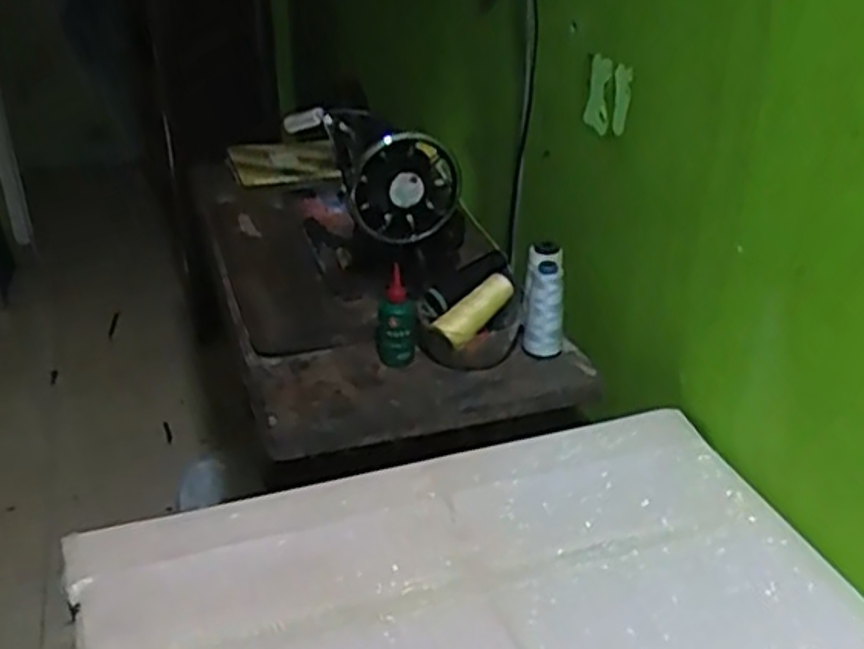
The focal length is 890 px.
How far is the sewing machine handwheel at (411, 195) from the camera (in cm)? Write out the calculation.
Edge pixels: (404, 131), (404, 245)
Real size: about 13.8 cm
Size in pixels = 245 - 131 = 114 px
Depth = focal length * real size / size in pixels = 890 * 13.8 / 114 = 107.7 cm
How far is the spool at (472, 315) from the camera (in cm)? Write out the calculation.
Edge pixels: (442, 336), (510, 280)
Real size: about 10.4 cm
Size in pixels = sqrt((510 - 442)^2 + (336 - 280)^2) = 88 px
Depth = focal length * real size / size in pixels = 890 * 10.4 / 88 = 105.2 cm
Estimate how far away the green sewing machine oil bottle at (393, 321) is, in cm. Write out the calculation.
Edge pixels: (396, 262), (396, 367)
Real size: about 12.1 cm
Size in pixels = 367 - 262 = 105 px
Depth = focal length * real size / size in pixels = 890 * 12.1 / 105 = 102.6 cm
